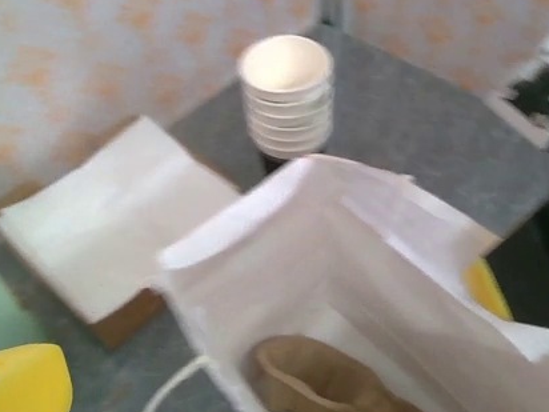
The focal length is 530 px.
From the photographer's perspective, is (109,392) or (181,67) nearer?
(109,392)

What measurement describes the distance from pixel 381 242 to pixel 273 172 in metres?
0.27

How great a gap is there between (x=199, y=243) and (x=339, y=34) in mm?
631

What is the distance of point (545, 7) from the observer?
0.64 metres

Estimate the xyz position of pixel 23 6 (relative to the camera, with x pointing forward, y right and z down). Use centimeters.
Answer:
(54.5, -25.6, -20.5)

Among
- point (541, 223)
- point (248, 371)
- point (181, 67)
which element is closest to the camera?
point (541, 223)

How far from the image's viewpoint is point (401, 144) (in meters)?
0.69

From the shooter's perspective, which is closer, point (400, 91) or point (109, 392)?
point (109, 392)

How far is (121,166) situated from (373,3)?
49.3 centimetres

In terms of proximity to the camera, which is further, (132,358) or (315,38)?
(315,38)

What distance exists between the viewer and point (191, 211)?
0.58 metres

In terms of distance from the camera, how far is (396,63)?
2.618ft

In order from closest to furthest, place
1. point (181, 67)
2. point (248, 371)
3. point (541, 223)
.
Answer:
point (541, 223)
point (248, 371)
point (181, 67)

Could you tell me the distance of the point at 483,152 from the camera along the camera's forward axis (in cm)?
66.9

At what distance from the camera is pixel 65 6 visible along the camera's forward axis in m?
0.58

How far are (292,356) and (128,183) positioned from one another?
28.9 cm

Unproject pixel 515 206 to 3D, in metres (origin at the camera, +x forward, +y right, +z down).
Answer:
(0.613, 0.292, 0.000)

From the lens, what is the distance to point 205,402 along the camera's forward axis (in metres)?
0.51

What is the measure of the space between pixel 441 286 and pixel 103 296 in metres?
0.35

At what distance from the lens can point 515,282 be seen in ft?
0.81

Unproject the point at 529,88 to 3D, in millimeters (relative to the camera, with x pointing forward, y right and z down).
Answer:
(218, 112, -51)

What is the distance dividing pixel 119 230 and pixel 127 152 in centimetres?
11.0

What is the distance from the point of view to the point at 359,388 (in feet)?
1.46
